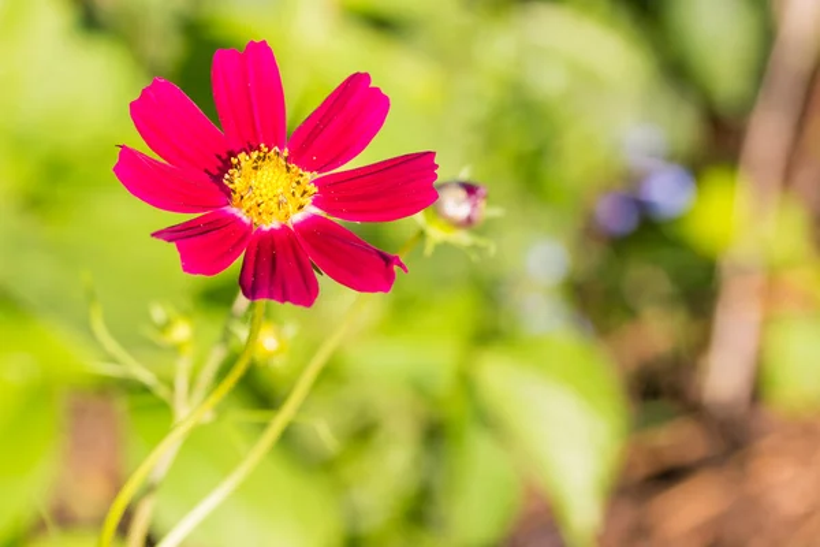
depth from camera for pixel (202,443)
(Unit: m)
0.427 meters.
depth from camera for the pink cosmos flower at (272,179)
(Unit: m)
0.338 meters.
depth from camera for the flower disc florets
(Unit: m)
0.337 meters.
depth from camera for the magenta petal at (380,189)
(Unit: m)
0.321 meters.
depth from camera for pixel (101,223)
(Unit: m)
0.460 meters.
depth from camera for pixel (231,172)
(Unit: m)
0.339 meters.
